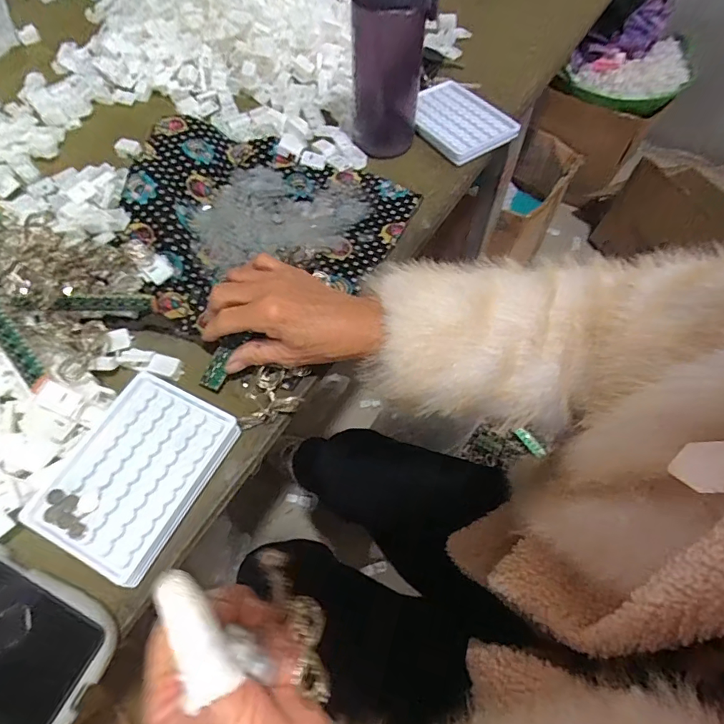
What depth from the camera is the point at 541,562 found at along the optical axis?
318mm

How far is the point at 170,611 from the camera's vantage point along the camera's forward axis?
23.0 cm

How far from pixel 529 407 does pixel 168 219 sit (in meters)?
0.37

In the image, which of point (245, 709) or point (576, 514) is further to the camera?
point (576, 514)

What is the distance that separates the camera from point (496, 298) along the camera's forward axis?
354mm

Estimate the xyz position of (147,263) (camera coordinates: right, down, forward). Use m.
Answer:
(-0.197, -0.091, 0.427)

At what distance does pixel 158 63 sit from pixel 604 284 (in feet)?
1.99

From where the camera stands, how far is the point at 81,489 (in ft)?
1.08

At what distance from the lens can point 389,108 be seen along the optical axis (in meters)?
0.53

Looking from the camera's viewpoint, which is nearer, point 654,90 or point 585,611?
point 585,611

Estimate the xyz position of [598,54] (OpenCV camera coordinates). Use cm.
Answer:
(58.1, -75.5, 114.0)

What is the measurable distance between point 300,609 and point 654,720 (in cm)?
16.9

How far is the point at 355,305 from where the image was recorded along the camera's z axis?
363 millimetres

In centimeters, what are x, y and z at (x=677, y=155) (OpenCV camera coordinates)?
(107.7, -70.3, 158.0)

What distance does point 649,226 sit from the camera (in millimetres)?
1291

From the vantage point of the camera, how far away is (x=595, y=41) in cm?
110.8

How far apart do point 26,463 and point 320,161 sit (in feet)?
1.34

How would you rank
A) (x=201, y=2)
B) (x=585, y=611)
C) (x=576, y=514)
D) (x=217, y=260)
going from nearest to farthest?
1. (x=585, y=611)
2. (x=576, y=514)
3. (x=217, y=260)
4. (x=201, y=2)

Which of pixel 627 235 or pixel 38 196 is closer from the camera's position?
pixel 38 196

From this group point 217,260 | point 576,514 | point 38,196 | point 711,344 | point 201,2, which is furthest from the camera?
point 201,2

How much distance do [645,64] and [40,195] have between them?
1335 mm

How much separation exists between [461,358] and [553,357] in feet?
0.22

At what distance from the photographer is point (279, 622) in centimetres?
26.1
